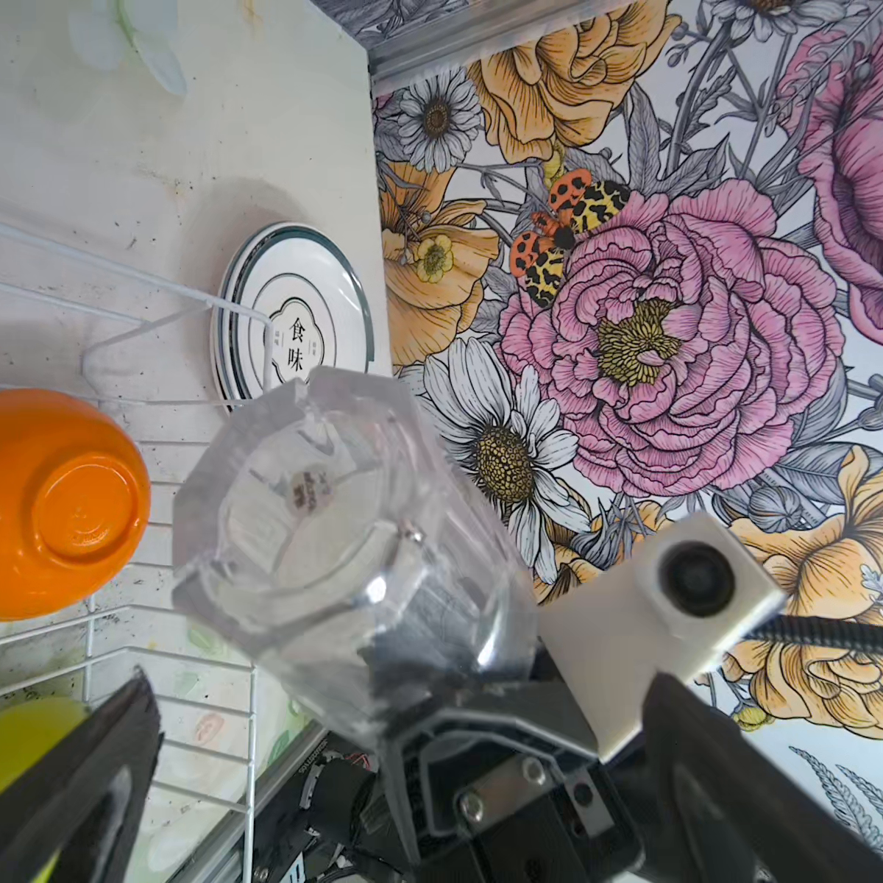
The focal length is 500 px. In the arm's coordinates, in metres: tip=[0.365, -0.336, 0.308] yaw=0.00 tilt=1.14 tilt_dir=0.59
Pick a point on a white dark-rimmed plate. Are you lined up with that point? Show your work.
White dark-rimmed plate: at (291, 277)
Spot straight below the gripper: (343, 696)
Error right in the image: about 0.251 m (measured in the arm's xy plane; from this camera angle, the point appears left of the landing spot)
Error up in the image: about 0.196 m
Image right, in the arm's axes = (cos(yaw), sin(yaw)) = (cos(0.00), sin(0.00)) = (1.000, 0.000)
Image up, in the arm's axes = (-sin(yaw), cos(yaw)) = (0.000, 1.000)
Move = error right * image right + error up * image up = 0.251 * (1.000, 0.000) + 0.196 * (0.000, 1.000) = (0.251, 0.196) m
Target = tip + move = (0.365, -0.336) + (0.251, 0.196) = (0.616, -0.140) m
Length of the move = sqrt(0.251^2 + 0.196^2) = 0.318 m
Lined up (within 0.02 m)? 0.318 >= 0.02, so no
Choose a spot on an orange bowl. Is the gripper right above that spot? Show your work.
Orange bowl: at (46, 501)
Spot straight below the gripper: (343, 696)
Error right in the image: about 0.042 m (measured in the arm's xy plane; from this camera angle, the point appears left of the landing spot)
Error up in the image: about 0.027 m
Image right, in the arm's axes = (cos(yaw), sin(yaw)) = (cos(0.00), sin(0.00)) = (1.000, 0.000)
Image up, in the arm's axes = (-sin(yaw), cos(yaw)) = (0.000, 1.000)
Move = error right * image right + error up * image up = 0.042 * (1.000, 0.000) + 0.027 * (0.000, 1.000) = (0.042, 0.027) m
Target = tip + move = (0.365, -0.336) + (0.042, 0.027) = (0.407, -0.309) m
Length of the move = sqrt(0.042^2 + 0.027^2) = 0.050 m
Lined up (within 0.02 m)? 0.050 >= 0.02, so no
